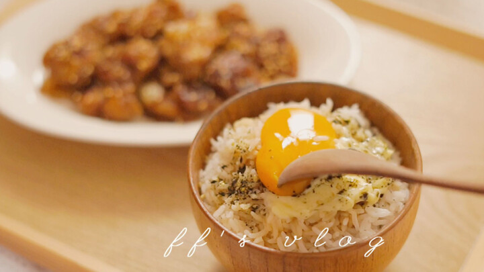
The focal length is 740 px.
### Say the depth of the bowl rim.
~0.324 m

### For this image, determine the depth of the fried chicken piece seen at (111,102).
~0.485 m

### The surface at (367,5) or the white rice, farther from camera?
The surface at (367,5)

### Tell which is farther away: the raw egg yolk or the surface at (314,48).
The surface at (314,48)

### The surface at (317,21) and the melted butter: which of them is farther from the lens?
The surface at (317,21)

